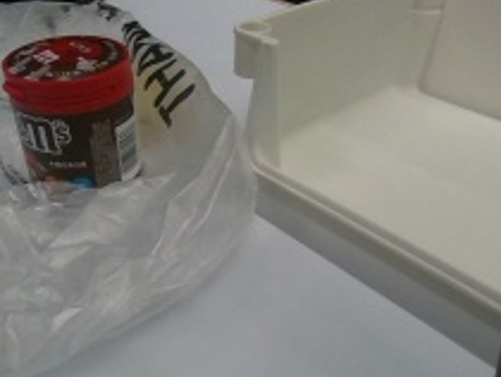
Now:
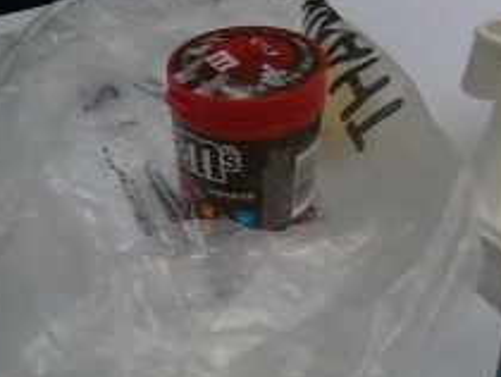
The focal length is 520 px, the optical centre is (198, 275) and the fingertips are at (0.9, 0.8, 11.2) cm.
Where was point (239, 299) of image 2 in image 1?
[73, 226]
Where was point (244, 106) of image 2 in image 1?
[64, 86]
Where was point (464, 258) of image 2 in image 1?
[230, 171]
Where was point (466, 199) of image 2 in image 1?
[231, 136]
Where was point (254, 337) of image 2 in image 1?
[84, 247]
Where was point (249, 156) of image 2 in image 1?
[75, 128]
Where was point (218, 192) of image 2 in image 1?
[56, 163]
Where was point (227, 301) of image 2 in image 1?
[64, 230]
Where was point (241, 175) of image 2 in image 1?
[72, 145]
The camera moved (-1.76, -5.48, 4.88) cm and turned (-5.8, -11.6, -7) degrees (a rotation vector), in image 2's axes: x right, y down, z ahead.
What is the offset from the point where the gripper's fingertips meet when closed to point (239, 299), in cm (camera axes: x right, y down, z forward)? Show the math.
In image 1: (73, 226)
Lens distortion: small
With the camera's turn undone = (73, 226) rotated by (5.8, 11.6, 7) degrees = (189, 166)
Disparity in y = 166 - 299 = -133 px
Pixels from centre = 166 - 275 = -109 px
Depth = (focal length * move down - pixels from centre * move ahead) / disparity = (520 * (-5.48) - (-109) * 4.88) / (-133) = (-2849.6 - (-531.92)) / (-133) = -2317.68 / (-133) = 17.4 cm
Right of the camera = (x - centre x) * depth / focal length = (239 - 198) * 17.4 / 520 = 1.4 cm
Down from the camera = (y - centre y) * depth / focal length = (299 - 275) * 17.4 / 520 = 0.8 cm
From the fingertips = (right, down, depth) - fingertips = (1.4, 0.8, 17.4) - (0.9, 0.8, 11.2) = (0.5, 0.0, 6.2) cm
Would the fingertips close on that exact spot? no
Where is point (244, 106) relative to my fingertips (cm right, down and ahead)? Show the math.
In image 1: (64, 86)
Lens distortion: small
With the camera's turn undone = (64, 86) rotated by (5.8, 11.6, 7) degrees = (196, 21)
Disparity in y = 21 - 106 = -85 px
Pixels from centre = 21 - 275 = -254 px
Depth = (focal length * move down - pixels from centre * move ahead) / disparity = (520 * (-5.48) - (-254) * 4.88) / (-85) = (-2849.6 - (-1239.52)) / (-85) = -1610.08 / (-85) = 18.9 cm
Right of the camera = (x - centre x) * depth / focal length = (244 - 198) * 18.9 / 520 = 1.7 cm
Down from the camera = (y - centre y) * depth / focal length = (106 - 275) * 18.9 / 520 = -6.1 cm
From the fingertips = (right, down, depth) - fingertips = (1.7, -6.1, 18.9) - (0.9, 0.8, 11.2) = (0.8, -6.9, 7.7) cm
Would the fingertips close on that exact spot? no
